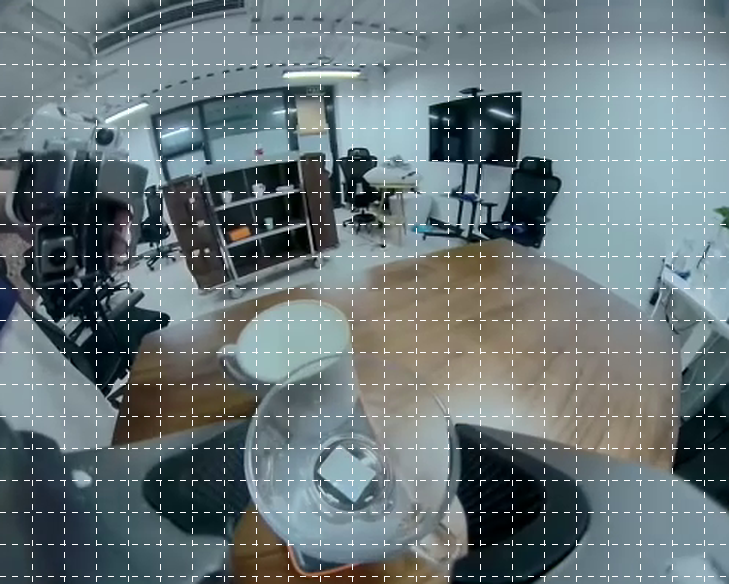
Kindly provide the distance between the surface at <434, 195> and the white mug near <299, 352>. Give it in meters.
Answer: 3.35 m
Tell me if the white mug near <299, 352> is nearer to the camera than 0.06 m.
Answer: no
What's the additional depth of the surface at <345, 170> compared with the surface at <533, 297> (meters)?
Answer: 2.19 m
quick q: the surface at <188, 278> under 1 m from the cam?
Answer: no
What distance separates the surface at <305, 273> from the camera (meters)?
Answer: 2.00 m
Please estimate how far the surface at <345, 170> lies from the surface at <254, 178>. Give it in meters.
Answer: 1.27 m
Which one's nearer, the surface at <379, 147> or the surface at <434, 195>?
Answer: the surface at <434, 195>
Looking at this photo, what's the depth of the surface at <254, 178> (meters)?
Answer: 1.57 m
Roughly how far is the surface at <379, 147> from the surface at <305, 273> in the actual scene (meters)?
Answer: 3.01 m
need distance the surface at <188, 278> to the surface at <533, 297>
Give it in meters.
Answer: 2.85 m
